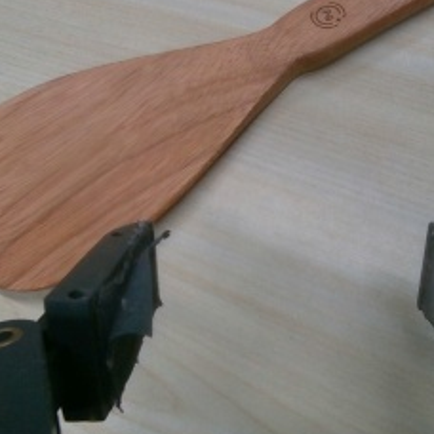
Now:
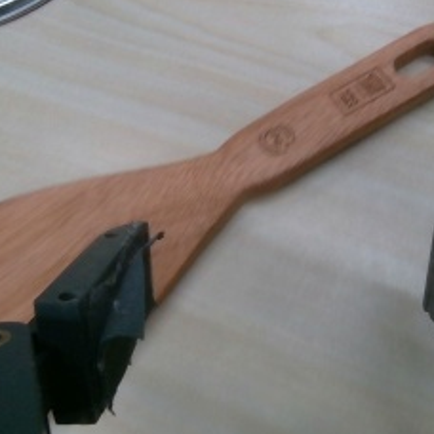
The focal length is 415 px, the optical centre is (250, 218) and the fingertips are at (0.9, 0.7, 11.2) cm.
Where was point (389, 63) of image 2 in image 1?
out of view
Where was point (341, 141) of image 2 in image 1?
[390, 17]
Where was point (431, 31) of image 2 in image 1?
out of view
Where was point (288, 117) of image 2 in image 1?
out of view
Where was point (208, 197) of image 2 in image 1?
[262, 66]
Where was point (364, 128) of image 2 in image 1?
[412, 5]
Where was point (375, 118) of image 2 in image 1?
out of view
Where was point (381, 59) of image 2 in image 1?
out of view
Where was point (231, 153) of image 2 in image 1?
[284, 28]
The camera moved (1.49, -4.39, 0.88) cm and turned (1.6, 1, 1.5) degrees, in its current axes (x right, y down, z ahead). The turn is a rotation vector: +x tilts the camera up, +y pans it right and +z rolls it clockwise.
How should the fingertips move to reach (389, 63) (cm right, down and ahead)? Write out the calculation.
Match in image 1: out of view, so can't triangulate
Depth ≈ 15.1 cm
Right of the camera = (x − centre x) × depth ÷ focal length = (389 − 250) × 15.1 ÷ 415 = 5.1 cm
Down from the camera = (y − centre y) × depth ÷ focal length = (63 − 218) × 15.1 ÷ 415 = -5.6 cm
Offset = (right, down, depth) − fingertips = (5.1, -5.6, 15.1) − (0.9, 0.7, 11.2) = (4.2, -6.3, 3.9) cm
Between the fingers? no
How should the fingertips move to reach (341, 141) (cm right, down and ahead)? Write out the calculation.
Match in image 1: (390, 17)
Lens distortion: small
Without the rotation = (390, 17) rotated by (-1.6, -1, -1.5) degrees = (375, 29)
Shift in y = 29 − 141 = -112 px
Pixels from centre = 29 − 218 = -189 px
Depth = (focal length × move down − pixels from centre × move ahead) ÷ shift = (415 × (-4.39) − (-189) × 0.88) ÷ (-112) = (-1821.85 − (-166.32)) ÷ (-112) = -1655.53 ÷ (-112) = 14.8 cm
Right of the camera = (x − centre x) × depth ÷ focal length = (341 − 250) × 14.8 ÷ 415 = 3.2 cm
Down from the camera = (y − centre y) × depth ÷ focal length = (141 − 218) × 14.8 ÷ 415 = -2.7 cm
Offset = (right, down, depth) − fingertips = (3.2, -2.7, 14.8) − (0.9, 0.7, 11.2) = (2.3, -3.4, 3.6) cm
Between the fingers? no
